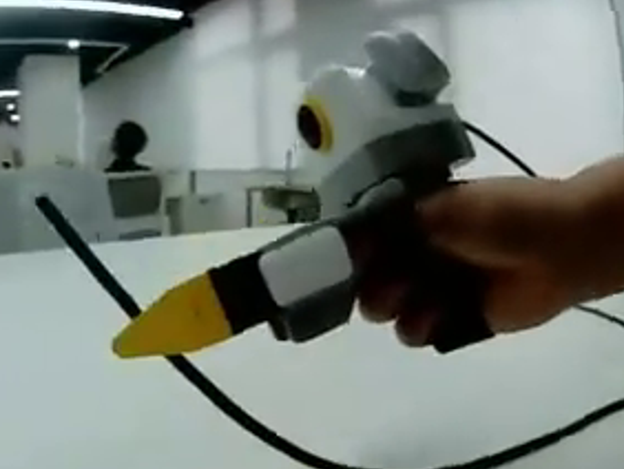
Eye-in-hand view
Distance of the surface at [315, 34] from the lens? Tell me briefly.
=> About 143.3 inches.
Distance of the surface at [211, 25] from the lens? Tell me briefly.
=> About 180.3 inches.
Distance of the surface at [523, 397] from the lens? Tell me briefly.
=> About 13.8 inches.
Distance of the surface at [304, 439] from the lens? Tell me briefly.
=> About 11.2 inches.
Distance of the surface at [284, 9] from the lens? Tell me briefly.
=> About 150.8 inches.
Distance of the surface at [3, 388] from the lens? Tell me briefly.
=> About 12.0 inches.
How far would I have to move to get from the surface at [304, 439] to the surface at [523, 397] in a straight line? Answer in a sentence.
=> My estimate is 7.8 inches.
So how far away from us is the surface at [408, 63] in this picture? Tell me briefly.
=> 8.2 inches from the camera.
